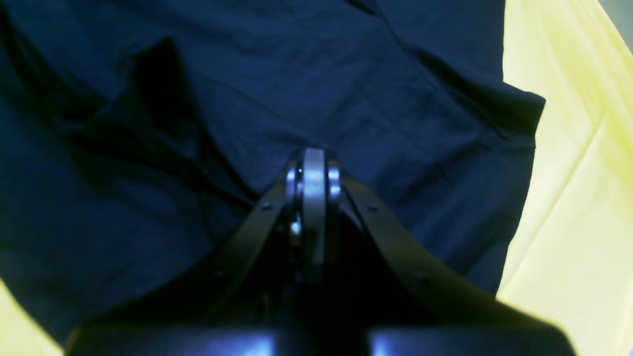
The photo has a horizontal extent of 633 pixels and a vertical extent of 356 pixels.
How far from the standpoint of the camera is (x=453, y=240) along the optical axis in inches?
9.07

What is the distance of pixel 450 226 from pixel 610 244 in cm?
21.0

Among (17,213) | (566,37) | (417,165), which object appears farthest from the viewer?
(566,37)

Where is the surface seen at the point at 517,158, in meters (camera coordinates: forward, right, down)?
(0.265, 0.197, -0.019)

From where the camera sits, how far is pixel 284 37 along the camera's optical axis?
219 mm

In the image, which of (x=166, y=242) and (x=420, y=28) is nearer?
(x=166, y=242)

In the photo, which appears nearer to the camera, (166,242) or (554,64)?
(166,242)

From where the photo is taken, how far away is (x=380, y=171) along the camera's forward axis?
21.4cm

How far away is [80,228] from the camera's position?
15.7 cm

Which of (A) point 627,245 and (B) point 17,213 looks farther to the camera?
(A) point 627,245

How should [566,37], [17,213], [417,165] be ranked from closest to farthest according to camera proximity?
1. [17,213]
2. [417,165]
3. [566,37]

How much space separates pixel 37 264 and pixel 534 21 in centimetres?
48.8

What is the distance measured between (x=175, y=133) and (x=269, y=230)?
141 millimetres

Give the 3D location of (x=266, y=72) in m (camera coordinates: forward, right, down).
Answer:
(0.211, -0.040, -0.082)

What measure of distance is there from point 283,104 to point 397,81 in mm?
108

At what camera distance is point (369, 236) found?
7.0 centimetres

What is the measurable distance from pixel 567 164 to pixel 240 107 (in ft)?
1.108

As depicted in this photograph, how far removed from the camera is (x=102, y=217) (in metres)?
0.161

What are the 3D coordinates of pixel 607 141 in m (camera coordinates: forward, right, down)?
(0.310, 0.337, -0.043)

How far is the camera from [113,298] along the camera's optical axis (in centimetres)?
15.5

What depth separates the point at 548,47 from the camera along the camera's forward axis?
11.99 inches

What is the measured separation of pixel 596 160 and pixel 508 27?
0.587 ft

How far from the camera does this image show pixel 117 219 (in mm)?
163
